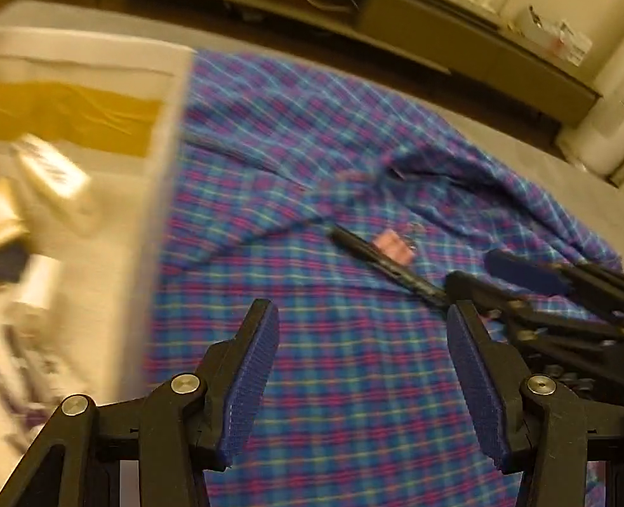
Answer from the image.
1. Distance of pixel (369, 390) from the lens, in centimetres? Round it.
25 centimetres.
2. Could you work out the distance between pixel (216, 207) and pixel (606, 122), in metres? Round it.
1.92 metres.
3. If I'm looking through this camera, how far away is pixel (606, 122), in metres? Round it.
1.40 metres.
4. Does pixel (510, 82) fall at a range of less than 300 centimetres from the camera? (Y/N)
Y.
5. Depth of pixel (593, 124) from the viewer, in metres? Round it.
1.46 metres.
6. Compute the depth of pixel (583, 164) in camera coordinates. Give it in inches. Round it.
62 inches.
